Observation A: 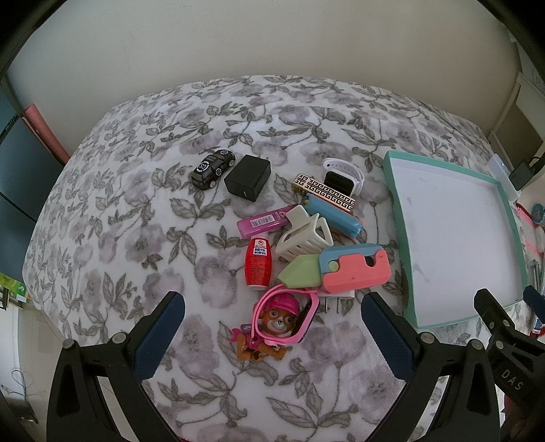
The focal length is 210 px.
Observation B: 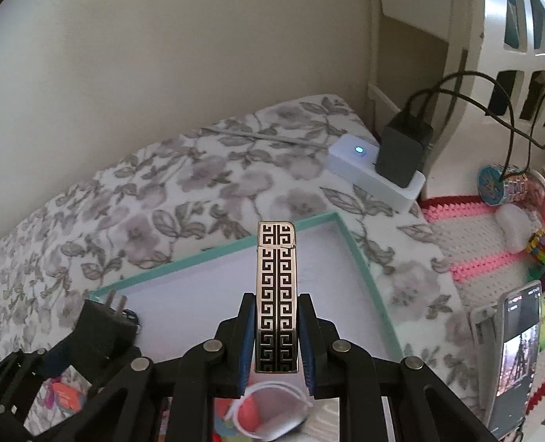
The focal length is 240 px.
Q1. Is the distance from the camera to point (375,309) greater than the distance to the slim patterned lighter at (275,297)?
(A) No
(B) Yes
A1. (B)

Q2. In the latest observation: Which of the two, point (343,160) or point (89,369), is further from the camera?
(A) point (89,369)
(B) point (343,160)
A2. (B)

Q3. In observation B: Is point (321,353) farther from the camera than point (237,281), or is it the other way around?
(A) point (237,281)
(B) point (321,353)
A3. (A)

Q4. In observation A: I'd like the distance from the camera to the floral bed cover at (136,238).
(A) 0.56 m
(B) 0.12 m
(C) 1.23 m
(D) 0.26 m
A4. (D)

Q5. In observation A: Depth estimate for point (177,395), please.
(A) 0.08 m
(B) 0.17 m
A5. (B)

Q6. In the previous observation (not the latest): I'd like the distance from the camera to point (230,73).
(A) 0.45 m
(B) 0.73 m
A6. (A)

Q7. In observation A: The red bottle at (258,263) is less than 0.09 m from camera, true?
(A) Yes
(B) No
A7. (B)

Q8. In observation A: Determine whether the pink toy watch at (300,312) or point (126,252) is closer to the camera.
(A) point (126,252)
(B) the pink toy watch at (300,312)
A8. (B)

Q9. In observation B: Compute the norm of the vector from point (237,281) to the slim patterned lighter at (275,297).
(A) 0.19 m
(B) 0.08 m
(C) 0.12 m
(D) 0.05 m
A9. (C)

